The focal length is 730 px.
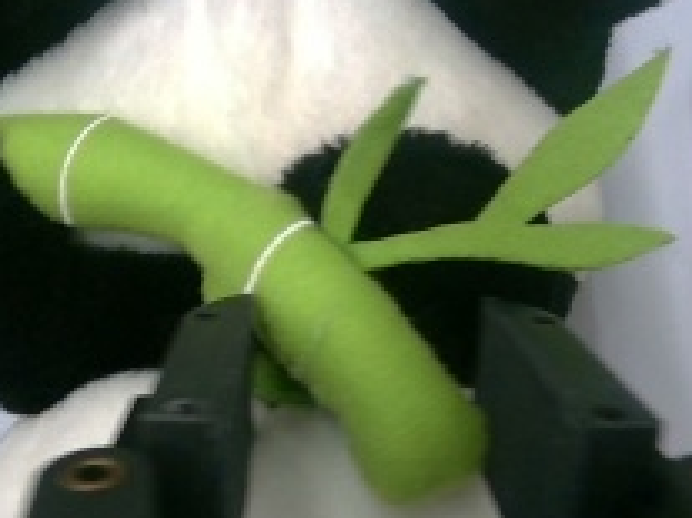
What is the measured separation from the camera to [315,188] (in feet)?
0.388

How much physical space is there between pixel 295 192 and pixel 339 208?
1.5 centimetres

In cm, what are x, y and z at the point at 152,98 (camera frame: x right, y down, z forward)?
(-3.6, -2.9, 13.3)

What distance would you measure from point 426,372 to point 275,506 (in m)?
0.036

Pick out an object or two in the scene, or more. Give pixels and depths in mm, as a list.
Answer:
- green bamboo stalk (255,259): 92 mm

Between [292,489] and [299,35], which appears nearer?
[292,489]

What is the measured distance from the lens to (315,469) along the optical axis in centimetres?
10.0

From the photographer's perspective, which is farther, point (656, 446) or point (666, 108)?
point (666, 108)

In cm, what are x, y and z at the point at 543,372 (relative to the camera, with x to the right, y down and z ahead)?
(2.1, 1.2, 7.9)

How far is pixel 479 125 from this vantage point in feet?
0.452

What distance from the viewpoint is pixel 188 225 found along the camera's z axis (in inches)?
4.14

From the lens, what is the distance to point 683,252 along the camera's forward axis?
0.233 meters

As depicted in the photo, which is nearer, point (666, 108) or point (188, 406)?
point (188, 406)

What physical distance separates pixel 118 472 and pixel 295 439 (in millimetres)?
31

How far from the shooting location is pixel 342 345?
3.37 inches

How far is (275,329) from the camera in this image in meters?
0.091

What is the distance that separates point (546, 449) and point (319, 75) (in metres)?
0.080

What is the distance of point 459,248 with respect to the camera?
10.1 cm
